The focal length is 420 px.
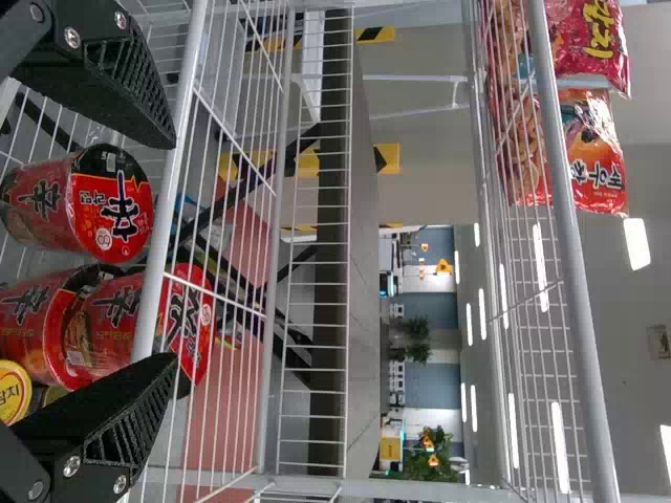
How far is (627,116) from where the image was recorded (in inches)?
60.13

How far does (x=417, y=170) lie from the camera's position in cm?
170.8

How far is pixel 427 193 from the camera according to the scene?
190.1 centimetres

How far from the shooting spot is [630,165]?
1642 millimetres

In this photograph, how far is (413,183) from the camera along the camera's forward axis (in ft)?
5.959

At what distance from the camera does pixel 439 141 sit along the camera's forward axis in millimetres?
1646

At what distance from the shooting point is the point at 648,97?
152.7cm
